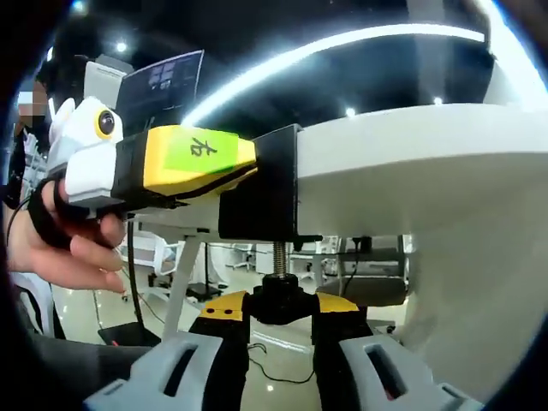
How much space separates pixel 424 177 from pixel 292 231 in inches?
2.49

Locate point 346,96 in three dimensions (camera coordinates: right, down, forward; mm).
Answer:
(1075, -1868, 2525)

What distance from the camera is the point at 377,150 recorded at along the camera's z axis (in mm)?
59

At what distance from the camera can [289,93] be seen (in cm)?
261.3

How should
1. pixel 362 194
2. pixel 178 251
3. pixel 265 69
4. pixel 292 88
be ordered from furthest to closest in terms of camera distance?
1. pixel 292 88
2. pixel 265 69
3. pixel 178 251
4. pixel 362 194

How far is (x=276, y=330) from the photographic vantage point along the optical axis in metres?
1.12

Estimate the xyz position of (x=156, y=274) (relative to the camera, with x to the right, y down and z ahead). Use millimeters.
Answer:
(-916, 493, 1007)

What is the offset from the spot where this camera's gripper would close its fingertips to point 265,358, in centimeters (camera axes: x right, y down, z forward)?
(-10.6, 79.1, 61.4)

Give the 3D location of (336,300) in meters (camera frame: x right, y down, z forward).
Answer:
(0.029, 0.052, 0.087)

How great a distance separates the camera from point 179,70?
0.61 metres

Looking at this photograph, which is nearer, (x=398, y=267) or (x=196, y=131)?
(x=196, y=131)

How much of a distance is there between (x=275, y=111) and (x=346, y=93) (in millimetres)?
1336

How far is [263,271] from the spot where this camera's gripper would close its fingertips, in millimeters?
3338

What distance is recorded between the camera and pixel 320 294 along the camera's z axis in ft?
0.31

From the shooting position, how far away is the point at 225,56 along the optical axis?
1.81m

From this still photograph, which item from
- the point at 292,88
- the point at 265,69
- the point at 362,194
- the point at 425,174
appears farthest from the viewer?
the point at 292,88

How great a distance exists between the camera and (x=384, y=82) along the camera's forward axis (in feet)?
6.74

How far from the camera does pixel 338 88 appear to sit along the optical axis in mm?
2388

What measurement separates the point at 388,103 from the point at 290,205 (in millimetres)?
3544

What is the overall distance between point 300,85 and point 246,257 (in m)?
3.39

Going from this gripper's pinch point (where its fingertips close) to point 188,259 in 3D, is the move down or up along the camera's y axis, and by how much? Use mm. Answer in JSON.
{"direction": "down", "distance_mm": 141}

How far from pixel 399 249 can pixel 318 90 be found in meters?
2.65

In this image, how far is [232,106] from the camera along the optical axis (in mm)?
2887

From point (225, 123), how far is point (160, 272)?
126.07 inches

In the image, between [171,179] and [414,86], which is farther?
[414,86]

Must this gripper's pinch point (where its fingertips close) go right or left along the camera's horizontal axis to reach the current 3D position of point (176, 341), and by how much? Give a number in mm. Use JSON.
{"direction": "left", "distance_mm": 54}

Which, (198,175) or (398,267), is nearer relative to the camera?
(198,175)
